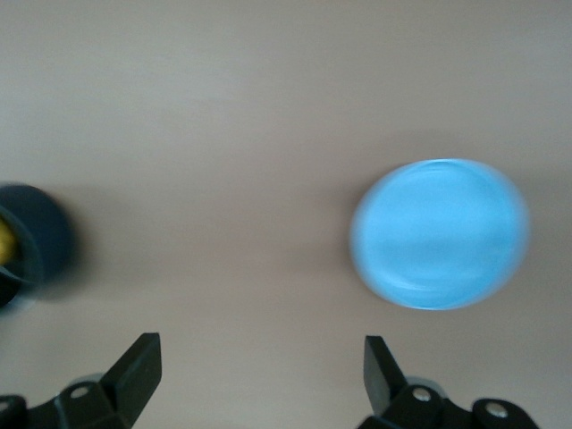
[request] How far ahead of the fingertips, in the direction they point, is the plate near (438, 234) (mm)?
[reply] About 294 mm
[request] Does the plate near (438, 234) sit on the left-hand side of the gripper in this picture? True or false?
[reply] False
